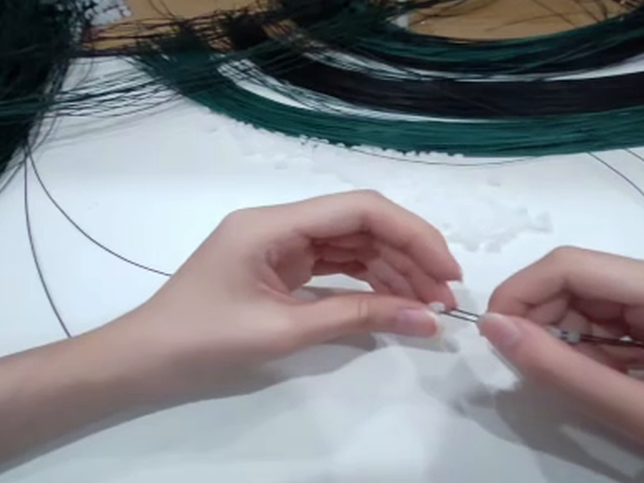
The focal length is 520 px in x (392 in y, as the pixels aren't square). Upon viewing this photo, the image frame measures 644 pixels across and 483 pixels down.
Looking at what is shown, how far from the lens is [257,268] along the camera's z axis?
0.553 feet

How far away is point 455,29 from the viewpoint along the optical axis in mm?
374

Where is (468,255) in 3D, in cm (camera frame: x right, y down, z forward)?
(6.8, 0.9, 24.3)

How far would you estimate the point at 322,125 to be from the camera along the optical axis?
0.314m

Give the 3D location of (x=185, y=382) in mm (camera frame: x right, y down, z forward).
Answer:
(-44, 61, 168)

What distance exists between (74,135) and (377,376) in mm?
271

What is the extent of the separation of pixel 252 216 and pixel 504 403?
0.130 metres

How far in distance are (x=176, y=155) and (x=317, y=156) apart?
0.279 feet

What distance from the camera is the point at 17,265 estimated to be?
257 mm

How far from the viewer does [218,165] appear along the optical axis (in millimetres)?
302

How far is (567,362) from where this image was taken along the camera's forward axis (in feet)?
0.485

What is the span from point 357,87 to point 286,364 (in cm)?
24.0

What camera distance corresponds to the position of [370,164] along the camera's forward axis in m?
0.287

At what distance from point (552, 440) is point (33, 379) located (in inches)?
6.99

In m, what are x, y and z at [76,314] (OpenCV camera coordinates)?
(-0.111, 0.044, 0.235)

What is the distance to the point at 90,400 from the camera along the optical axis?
16.8 cm

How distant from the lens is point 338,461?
0.600 feet
